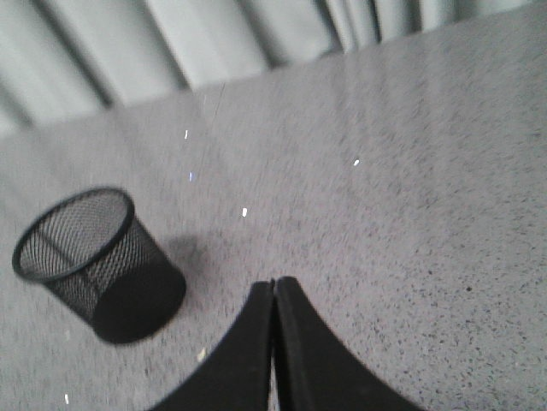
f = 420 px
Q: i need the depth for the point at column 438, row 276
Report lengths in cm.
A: Around 29.8 centimeters.
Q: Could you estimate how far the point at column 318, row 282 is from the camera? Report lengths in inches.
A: Around 12.7 inches.
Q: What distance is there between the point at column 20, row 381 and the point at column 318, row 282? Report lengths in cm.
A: Around 24.8 centimeters.
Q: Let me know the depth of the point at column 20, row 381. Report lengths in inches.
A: Around 13.1 inches.
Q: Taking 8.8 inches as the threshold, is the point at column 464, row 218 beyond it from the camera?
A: Yes.
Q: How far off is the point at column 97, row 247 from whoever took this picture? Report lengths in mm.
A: Around 358 millimeters.
